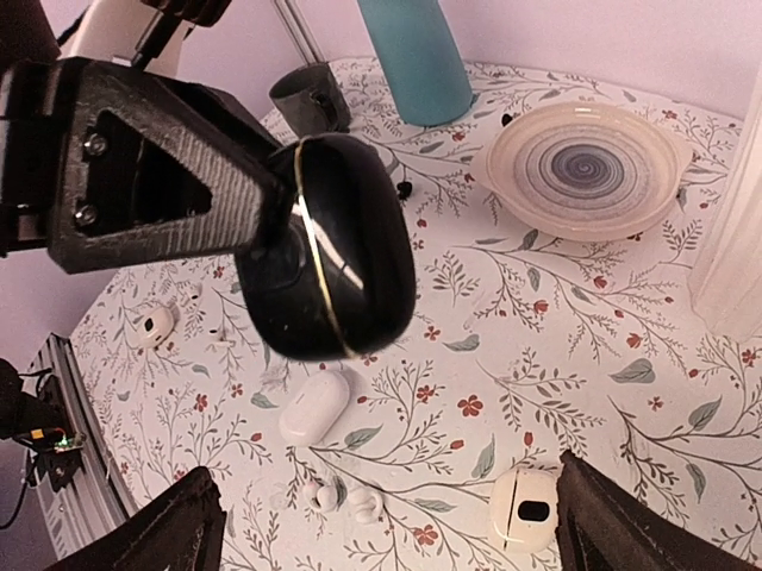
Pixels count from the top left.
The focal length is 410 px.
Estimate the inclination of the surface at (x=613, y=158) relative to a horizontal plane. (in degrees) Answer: 1°.
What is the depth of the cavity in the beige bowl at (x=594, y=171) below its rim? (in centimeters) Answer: 1.7 centimeters.
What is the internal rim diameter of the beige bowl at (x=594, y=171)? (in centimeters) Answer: 18.2 centimeters.
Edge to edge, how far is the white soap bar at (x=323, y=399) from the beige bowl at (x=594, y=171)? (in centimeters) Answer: 19.0 centimeters.
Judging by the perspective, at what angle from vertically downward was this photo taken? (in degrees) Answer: 39°.
